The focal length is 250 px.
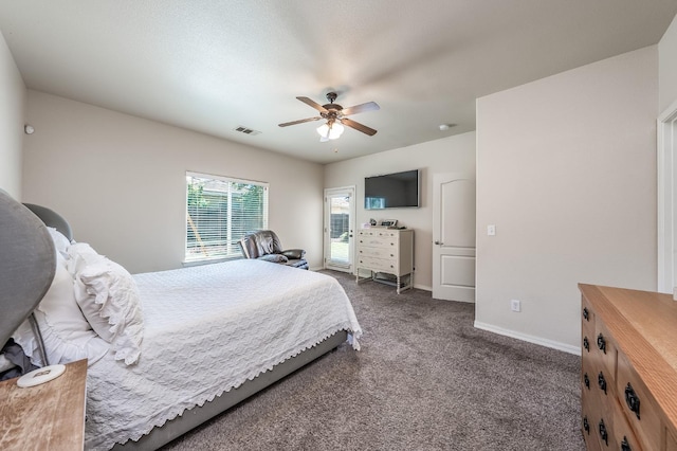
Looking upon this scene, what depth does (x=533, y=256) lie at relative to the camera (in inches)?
99.3

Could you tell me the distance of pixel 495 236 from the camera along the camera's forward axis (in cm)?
275

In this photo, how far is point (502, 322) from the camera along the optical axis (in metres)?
2.71

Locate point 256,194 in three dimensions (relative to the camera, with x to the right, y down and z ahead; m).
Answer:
(-1.63, -0.62, 4.93)

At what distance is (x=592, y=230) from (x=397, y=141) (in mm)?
2958

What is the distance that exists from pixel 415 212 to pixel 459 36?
3070 millimetres

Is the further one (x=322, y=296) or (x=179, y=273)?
(x=179, y=273)

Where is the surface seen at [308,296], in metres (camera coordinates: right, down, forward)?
(-0.25, 0.60, 2.09)

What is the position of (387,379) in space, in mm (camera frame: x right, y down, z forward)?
(388, 1215, 1959)

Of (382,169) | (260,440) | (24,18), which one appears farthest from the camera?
(382,169)

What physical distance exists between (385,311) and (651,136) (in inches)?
119

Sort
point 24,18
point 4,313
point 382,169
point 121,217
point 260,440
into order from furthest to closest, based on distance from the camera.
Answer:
point 382,169 → point 121,217 → point 24,18 → point 260,440 → point 4,313

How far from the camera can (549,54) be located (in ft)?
6.94

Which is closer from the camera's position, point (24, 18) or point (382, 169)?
point (24, 18)

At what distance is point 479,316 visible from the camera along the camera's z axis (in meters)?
2.87

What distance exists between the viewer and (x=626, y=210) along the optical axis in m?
2.12

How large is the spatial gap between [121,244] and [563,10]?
5.00 metres

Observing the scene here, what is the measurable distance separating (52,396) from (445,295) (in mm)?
4108

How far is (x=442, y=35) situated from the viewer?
6.25 feet

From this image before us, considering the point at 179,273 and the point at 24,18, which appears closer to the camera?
the point at 24,18

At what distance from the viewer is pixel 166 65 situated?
7.41ft

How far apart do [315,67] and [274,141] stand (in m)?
2.30

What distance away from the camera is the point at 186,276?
8.30 ft
